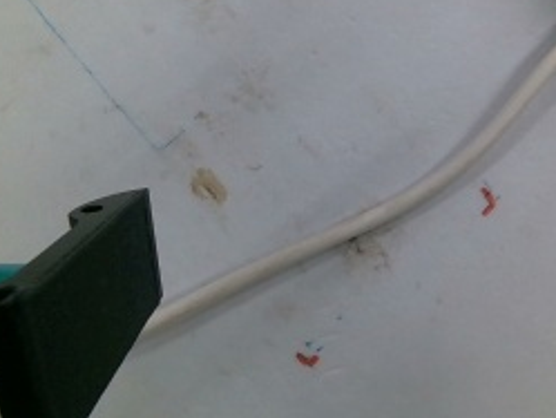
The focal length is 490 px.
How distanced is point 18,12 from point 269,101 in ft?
0.349

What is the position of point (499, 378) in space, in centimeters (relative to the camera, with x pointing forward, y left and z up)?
(19.0, -9.1, -7.0)

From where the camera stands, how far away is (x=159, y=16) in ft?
0.657

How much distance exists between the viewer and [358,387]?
0.638 ft

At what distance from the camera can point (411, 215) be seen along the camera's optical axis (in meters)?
0.192

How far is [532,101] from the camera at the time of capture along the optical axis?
0.616ft

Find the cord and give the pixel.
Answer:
(396, 204)

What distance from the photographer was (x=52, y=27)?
0.669 ft

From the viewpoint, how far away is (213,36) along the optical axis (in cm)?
19.8

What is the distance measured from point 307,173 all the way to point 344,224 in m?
0.026

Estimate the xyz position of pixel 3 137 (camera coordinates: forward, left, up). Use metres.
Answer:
(0.206, 0.108, 0.029)

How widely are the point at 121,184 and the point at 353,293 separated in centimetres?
10.3

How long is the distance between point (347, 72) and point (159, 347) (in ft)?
0.439

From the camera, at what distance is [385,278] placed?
0.634 feet

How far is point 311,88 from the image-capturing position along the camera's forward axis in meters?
0.195
